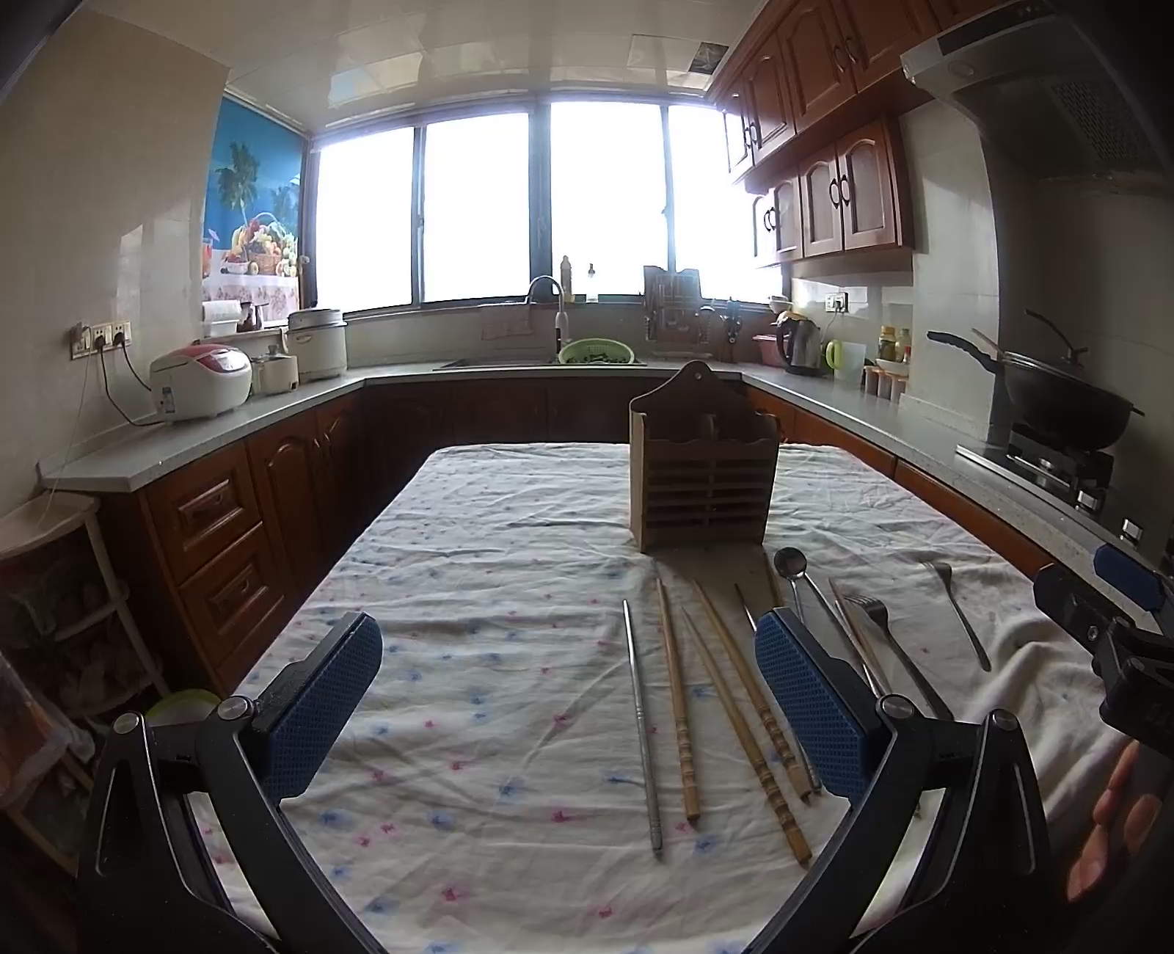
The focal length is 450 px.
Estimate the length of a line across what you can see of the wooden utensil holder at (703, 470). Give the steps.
Actual size: about 19.4 cm
Opposite edges: (702, 361), (706, 544)
Apparent size = sqrt((706 - 702)^2 + (544 - 361)^2) = 183 px
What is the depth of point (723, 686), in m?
0.267
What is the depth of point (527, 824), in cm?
17.9
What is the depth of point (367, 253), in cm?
210.8
